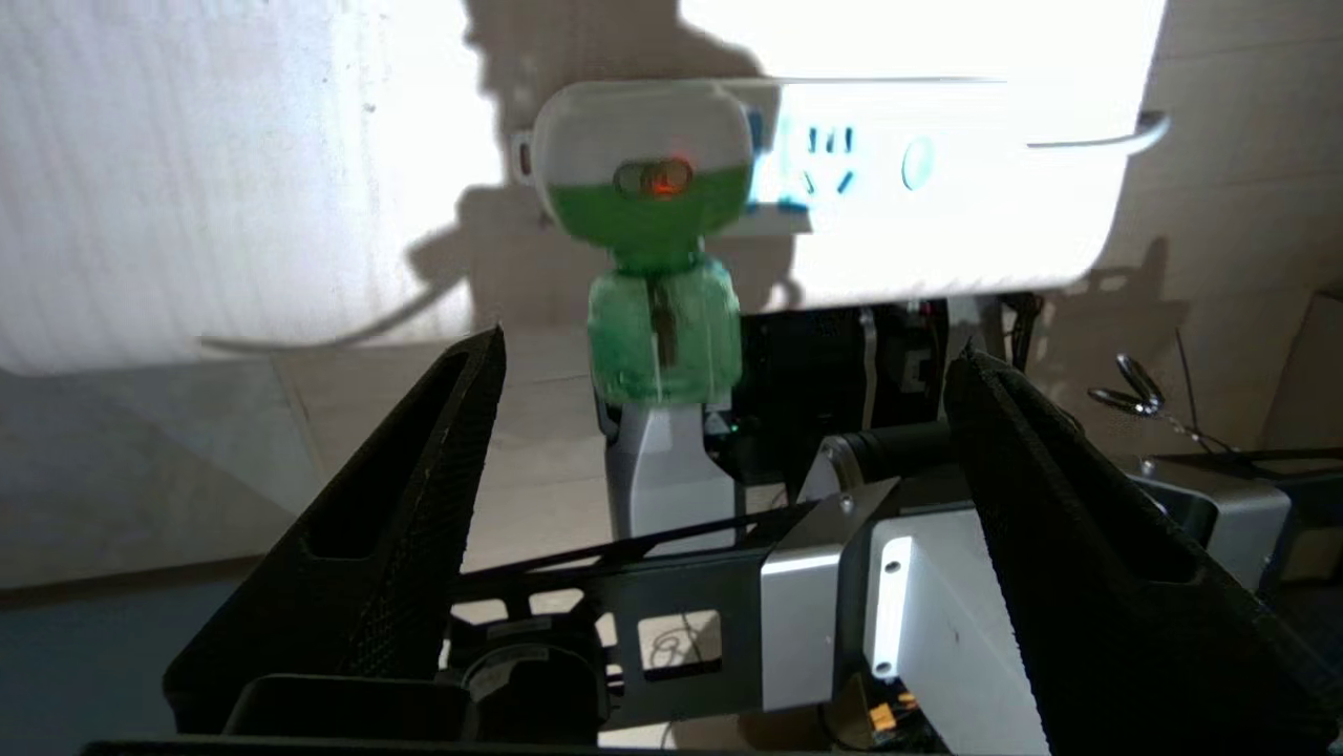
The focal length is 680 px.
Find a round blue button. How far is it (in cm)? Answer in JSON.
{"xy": [916, 169], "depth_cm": 25.7}
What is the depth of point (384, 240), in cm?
26.9
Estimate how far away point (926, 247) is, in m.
0.28
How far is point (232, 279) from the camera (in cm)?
27.0
